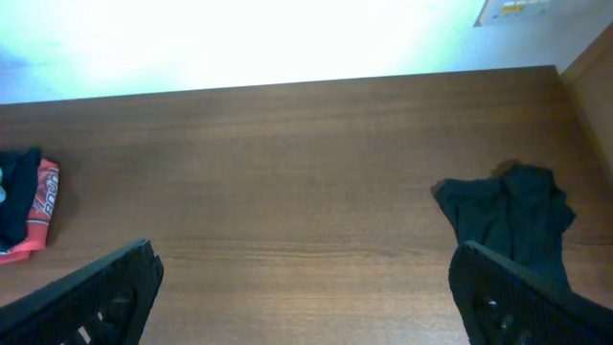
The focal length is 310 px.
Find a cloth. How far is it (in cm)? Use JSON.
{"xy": [43, 204], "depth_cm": 64.0}
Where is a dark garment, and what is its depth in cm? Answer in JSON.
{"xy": [510, 214], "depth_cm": 57.2}
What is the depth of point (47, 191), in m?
0.66
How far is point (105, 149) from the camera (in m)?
0.72
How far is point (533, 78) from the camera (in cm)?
70.9
